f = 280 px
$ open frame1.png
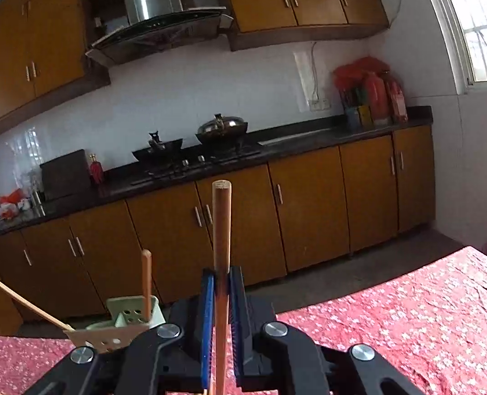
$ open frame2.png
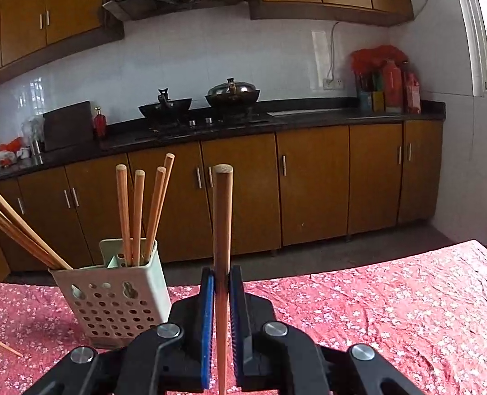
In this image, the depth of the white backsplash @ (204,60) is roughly 5.7 ft.
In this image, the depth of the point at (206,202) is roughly 4.9 ft.
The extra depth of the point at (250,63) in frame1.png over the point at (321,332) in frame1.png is 4.8 ft.
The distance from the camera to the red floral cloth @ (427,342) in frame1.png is 1.0 ft.
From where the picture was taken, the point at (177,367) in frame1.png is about 0.2 ft away.
